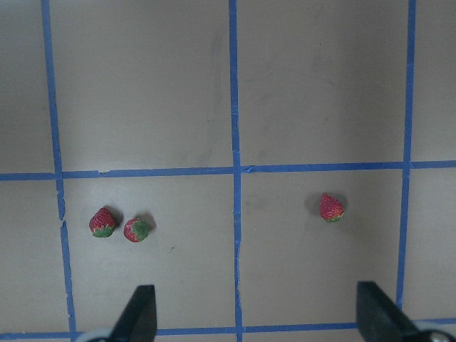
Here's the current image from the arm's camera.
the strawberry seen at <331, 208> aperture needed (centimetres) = 2.9
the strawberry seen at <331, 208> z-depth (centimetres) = 43.8
